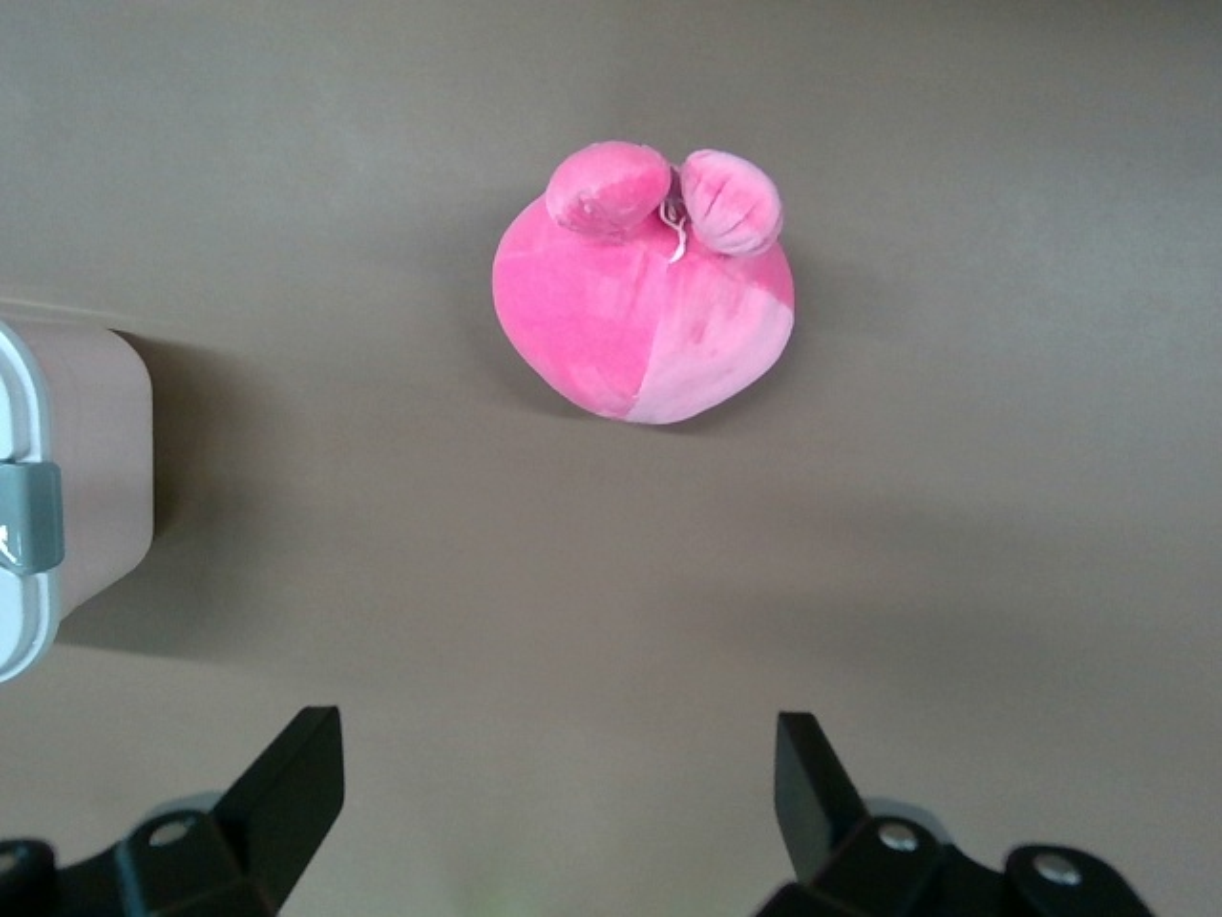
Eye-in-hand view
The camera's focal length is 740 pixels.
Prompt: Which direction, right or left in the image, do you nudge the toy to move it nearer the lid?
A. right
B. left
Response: B

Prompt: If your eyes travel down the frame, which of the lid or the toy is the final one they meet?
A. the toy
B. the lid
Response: B

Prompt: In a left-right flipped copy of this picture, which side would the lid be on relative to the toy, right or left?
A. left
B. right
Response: B

